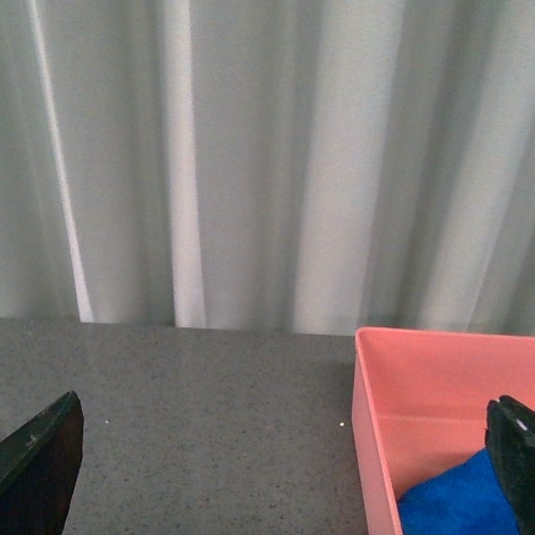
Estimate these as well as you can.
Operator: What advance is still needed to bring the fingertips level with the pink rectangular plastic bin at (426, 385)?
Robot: 31.5 centimetres
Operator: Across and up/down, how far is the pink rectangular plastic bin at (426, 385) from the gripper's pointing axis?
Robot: right by 18.9 centimetres, down by 25.9 centimetres
